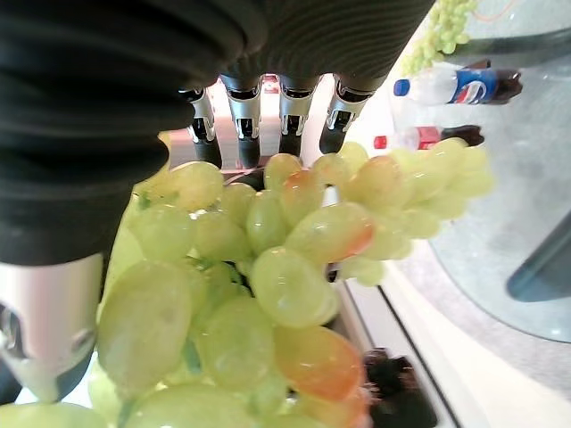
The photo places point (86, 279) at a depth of 5.7 cm.
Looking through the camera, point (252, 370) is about 7.6 cm away.
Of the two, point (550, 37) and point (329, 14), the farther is point (550, 37).
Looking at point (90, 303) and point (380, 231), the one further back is point (380, 231).
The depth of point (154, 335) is 6.6 cm.
